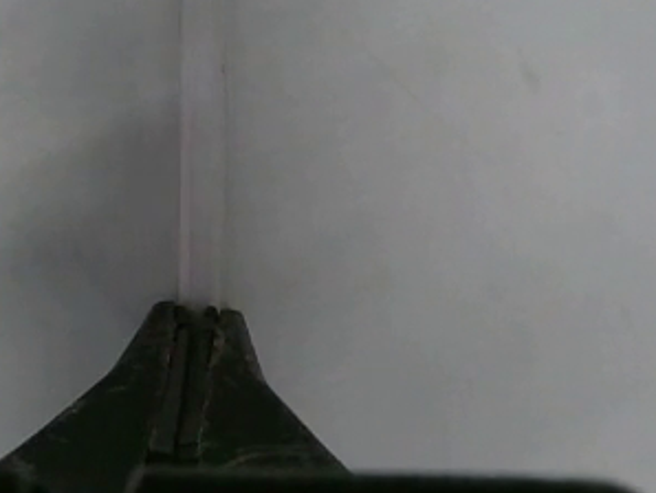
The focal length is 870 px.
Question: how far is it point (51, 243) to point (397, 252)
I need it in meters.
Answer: 0.060 m

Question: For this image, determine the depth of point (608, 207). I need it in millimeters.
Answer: 165 mm

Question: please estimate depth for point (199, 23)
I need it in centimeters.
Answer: 13.1 cm

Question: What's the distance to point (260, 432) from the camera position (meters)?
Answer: 0.090 m

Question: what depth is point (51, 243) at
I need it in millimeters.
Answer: 138 mm

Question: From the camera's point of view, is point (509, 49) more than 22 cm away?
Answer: no

